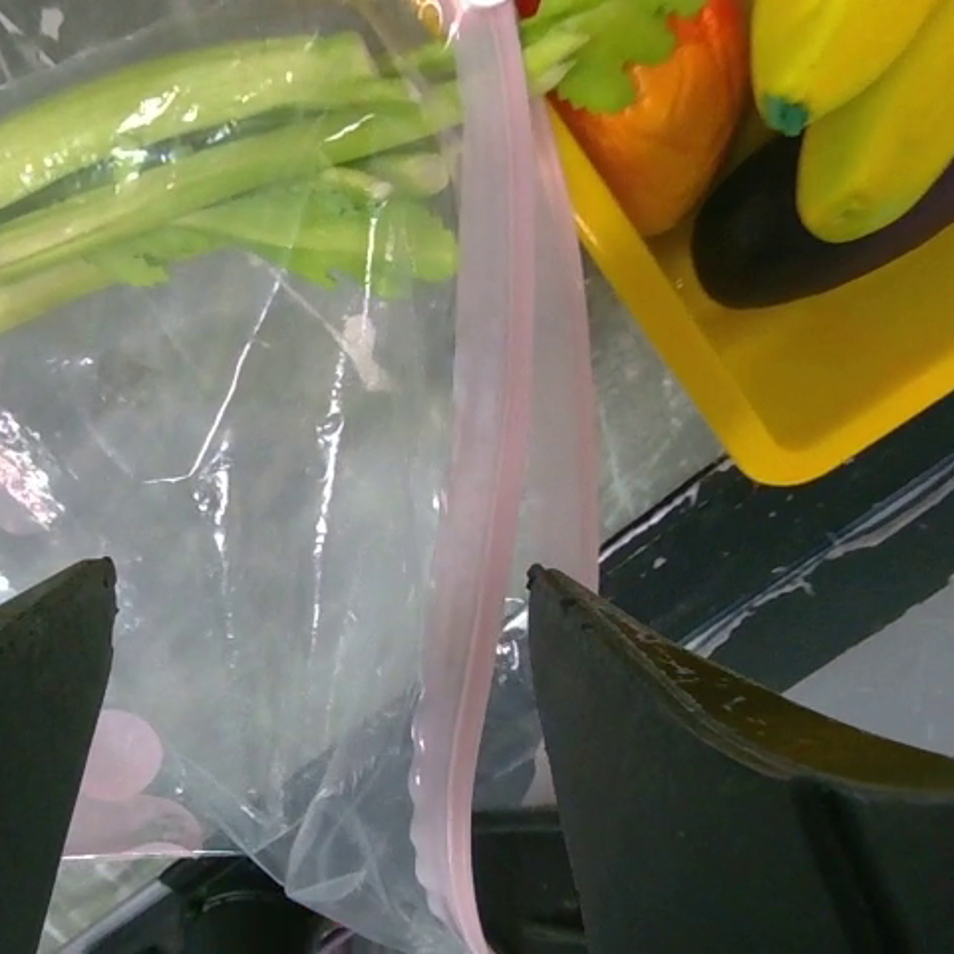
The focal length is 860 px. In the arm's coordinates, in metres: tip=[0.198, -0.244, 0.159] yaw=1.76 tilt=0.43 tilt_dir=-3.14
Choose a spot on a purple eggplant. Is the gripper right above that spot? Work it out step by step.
Purple eggplant: pixel (768, 263)
Where the gripper would land: (300, 333)
Gap right in the image ≈ 0.129 m
Gap up in the image ≈ 0.031 m
Image right, in the arm's axes = (cos(yaw), sin(yaw)) = (cos(1.76), sin(1.76)) = (-0.188, 0.982)
Image up, in the arm's axes = (-sin(yaw), cos(yaw)) = (-0.982, -0.188)
Move = gap right · image right + gap up · image up = 0.129 · (-0.188, 0.982) + 0.031 · (-0.982, -0.188) = (-0.055, 0.121) m
Goal = tip + move = (0.198, -0.244) + (-0.055, 0.121) = (0.143, -0.123) m
Distance to move = √((-0.055)² + 0.121²) = 0.133 m
Lined up (within 0.02 m)? 0.133 ≥ 0.02, so no
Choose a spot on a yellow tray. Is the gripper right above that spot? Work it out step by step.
Yellow tray: pixel (815, 372)
Where the gripper would land: (300, 333)
Gap right in the image ≈ 0.154 m
Gap up in the image ≈ -0.003 m
Image right, in the arm's axes = (cos(yaw), sin(yaw)) = (cos(1.76), sin(1.76)) = (-0.188, 0.982)
Image up, in the arm's axes = (-sin(yaw), cos(yaw)) = (-0.982, -0.188)
Move = gap right · image right + gap up · image up = 0.154 · (-0.188, 0.982) + (-0.003) · (-0.982, -0.188) = (-0.026, 0.152) m
Goal = tip + move = (0.198, -0.244) + (-0.026, 0.152) = (0.172, -0.092) m
Distance to move = √((-0.026)² + 0.152²) = 0.154 m
Lined up (within 0.02 m)? 0.154 ≥ 0.02, so no
